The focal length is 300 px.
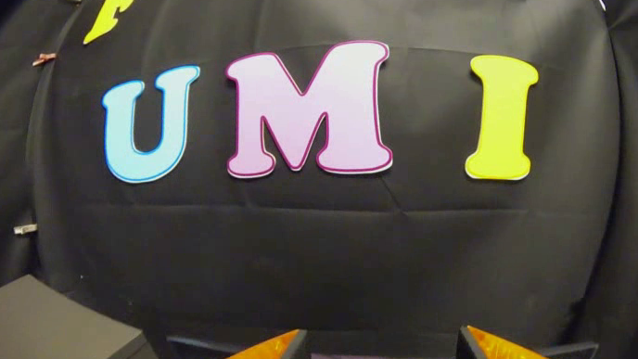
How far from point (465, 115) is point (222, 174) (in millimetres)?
614

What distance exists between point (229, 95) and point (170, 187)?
32.7 cm

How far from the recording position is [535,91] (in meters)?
0.593

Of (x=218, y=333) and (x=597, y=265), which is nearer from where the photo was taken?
(x=597, y=265)

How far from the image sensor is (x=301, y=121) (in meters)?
0.702

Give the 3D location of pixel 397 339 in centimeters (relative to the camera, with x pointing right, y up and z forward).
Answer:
(19.4, -49.5, 69.8)

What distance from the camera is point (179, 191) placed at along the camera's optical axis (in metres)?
0.785

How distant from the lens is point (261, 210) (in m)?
0.739

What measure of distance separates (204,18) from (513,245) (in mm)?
1109

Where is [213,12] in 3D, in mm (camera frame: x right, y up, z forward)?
(-336, 555, 717)

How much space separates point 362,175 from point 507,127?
1.228ft

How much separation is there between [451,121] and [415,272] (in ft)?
1.389

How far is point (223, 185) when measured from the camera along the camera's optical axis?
0.761 meters

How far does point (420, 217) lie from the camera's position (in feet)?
2.182

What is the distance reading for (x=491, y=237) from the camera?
63.2 cm

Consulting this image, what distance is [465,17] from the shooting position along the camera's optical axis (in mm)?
605

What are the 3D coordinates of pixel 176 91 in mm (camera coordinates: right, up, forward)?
(-417, 292, 772)

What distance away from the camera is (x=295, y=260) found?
734 millimetres

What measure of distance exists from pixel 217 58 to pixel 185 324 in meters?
0.908
